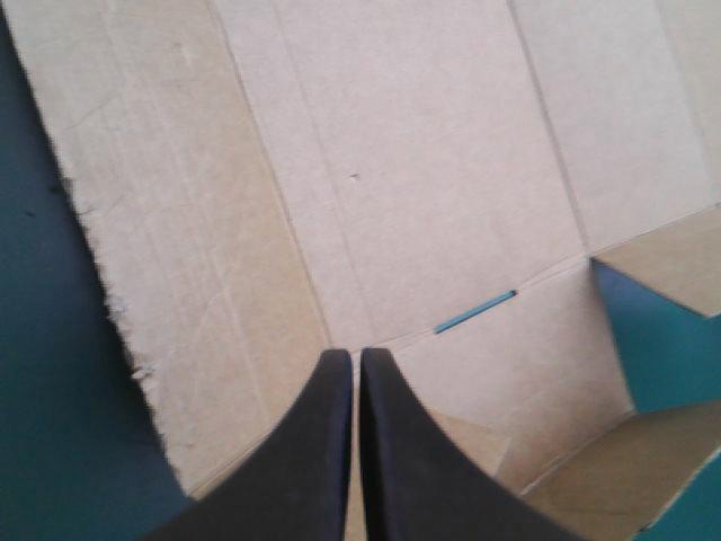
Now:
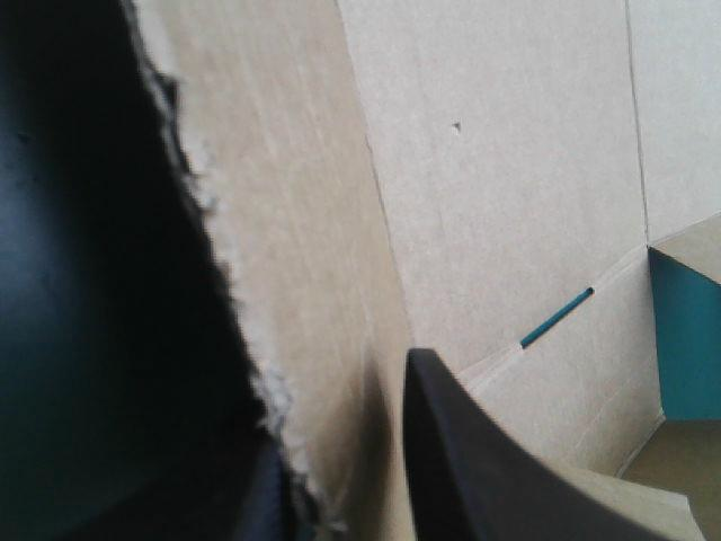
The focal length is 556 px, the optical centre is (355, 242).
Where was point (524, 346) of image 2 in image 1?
[436, 332]
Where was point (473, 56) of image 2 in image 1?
[365, 130]
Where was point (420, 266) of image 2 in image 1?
[328, 270]
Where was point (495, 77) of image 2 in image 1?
[387, 141]
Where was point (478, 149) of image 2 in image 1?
[375, 190]
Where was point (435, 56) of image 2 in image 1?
[331, 135]
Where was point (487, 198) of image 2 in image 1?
[387, 224]
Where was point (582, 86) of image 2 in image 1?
[483, 136]
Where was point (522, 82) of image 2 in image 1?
[415, 141]
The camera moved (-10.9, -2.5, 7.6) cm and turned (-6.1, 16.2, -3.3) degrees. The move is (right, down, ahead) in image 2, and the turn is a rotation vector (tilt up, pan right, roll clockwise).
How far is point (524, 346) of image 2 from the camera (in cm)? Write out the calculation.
In image 1: (436, 332)
Lens distortion: small
Corrected for the turn = (436, 332) rotated by (6.1, -16.2, 3.3) degrees = (274, 272)
Disparity in x = 274 - 524 = -250 px
Pixels from centre = 274 - 355 = -81 px
Depth = (focal length * move right - pixels from centre * move ahead) / disparity = (556 * (-10.9) - (-81) * 7.6) / (-250) = (-6060.4 - (-615.6)) / (-250) = -5444.8 / (-250) = 21.8 cm
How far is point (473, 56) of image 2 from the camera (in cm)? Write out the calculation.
In image 1: (365, 130)
Lens distortion: small
Corrected for the turn = (365, 130) rotated by (6.1, -16.2, 3.3) degrees = (211, 57)
Disparity in x = 211 - 473 = -262 px
Pixels from centre = 211 - 355 = -144 px
Depth = (focal length * move right - pixels from centre * move ahead) / disparity = (556 * (-10.9) - (-144) * 7.6) / (-262) = (-6060.4 - (-1094.4)) / (-262) = -4966 / (-262) = 19.0 cm
